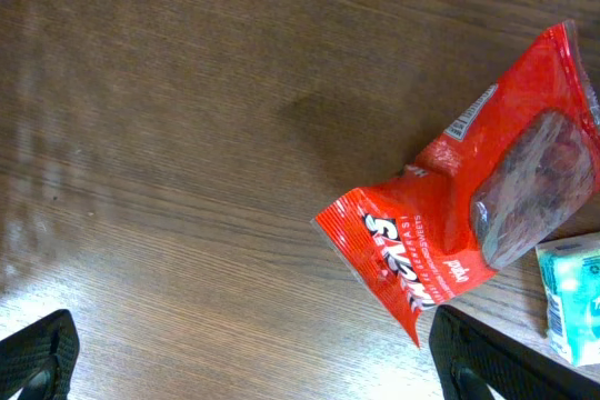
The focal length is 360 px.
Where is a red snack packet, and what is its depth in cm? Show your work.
Location: (427, 231)
Edge pixels: (448, 128), (539, 240)
Span in pixels = sqrt((539 - 448)**2 + (240 - 128)**2) = 144 px
Actual span ~ 7.6 cm
Distance from the camera = focal length * actual span / span in pixels = 360 * 7.6 / 144 = 19.0 cm
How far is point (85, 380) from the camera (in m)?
0.296
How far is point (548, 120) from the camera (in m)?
0.169
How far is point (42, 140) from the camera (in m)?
0.253
